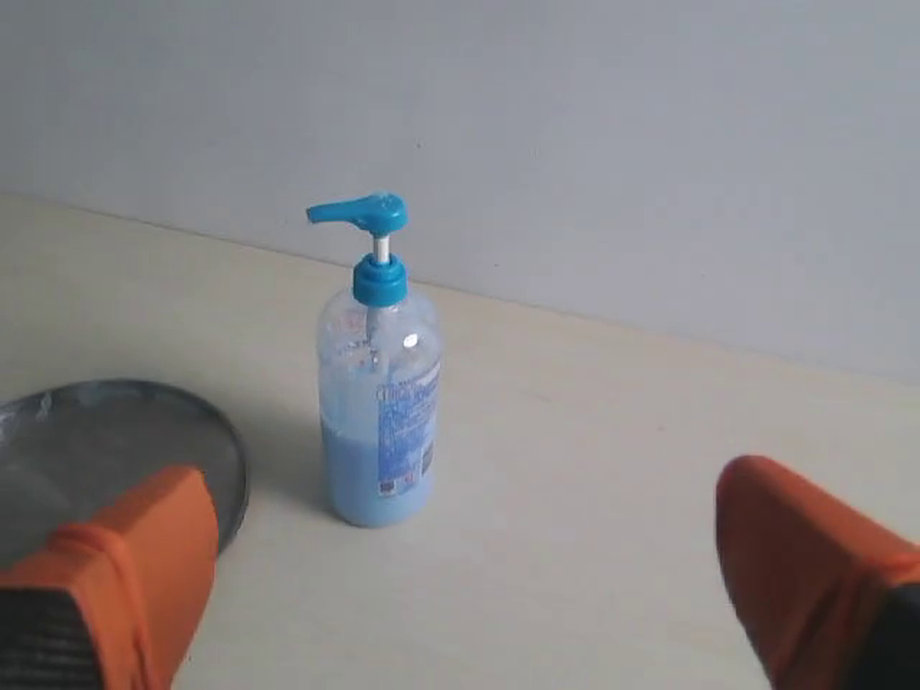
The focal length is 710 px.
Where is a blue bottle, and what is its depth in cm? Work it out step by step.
Location: (378, 417)
Edge pixels: (319, 364), (441, 356)
Size in pixels = sqrt((441 - 319)^2 + (364 - 356)^2) = 122 px
Physical size: about 8.2 cm
Depth = focal length * physical size / size in pixels = 710 * 8.2 / 122 = 47.7 cm
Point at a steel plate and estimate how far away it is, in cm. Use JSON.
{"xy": [102, 426], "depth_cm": 60.8}
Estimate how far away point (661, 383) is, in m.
0.707
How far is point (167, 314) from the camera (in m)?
0.740
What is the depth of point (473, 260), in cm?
77.4
